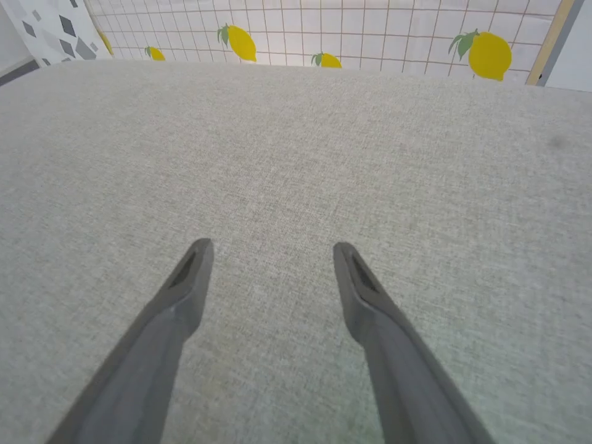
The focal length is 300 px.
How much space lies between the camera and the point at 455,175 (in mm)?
163

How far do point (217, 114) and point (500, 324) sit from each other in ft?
0.68

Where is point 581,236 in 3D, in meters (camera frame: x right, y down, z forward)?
(0.117, 0.006, 0.134)

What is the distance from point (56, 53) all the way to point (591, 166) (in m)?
1.62

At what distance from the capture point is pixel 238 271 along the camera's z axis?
12.9 cm

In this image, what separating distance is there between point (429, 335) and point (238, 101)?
0.685 feet

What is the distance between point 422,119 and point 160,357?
20.3 cm

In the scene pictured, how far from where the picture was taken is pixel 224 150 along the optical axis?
0.19 m

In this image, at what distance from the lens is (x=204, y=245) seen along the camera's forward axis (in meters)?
0.10

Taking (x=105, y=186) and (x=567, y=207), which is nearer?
(x=567, y=207)

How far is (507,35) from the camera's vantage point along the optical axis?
0.60 meters

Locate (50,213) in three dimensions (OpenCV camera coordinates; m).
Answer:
(-0.144, -0.005, 0.162)

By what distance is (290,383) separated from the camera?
0.331ft

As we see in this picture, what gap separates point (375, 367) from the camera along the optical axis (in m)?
0.08

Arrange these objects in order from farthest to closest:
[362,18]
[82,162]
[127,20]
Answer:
[127,20]
[362,18]
[82,162]

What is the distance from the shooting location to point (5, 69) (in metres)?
1.41

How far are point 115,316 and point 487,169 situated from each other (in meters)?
0.19

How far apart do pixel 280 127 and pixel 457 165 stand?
10.7 cm

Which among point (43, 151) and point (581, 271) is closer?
point (581, 271)

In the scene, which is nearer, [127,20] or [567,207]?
[567,207]

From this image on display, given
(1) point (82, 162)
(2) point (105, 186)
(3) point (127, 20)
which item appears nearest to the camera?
(2) point (105, 186)

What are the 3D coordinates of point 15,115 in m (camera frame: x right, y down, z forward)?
(-0.281, -0.108, 0.270)

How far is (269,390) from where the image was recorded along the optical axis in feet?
0.33
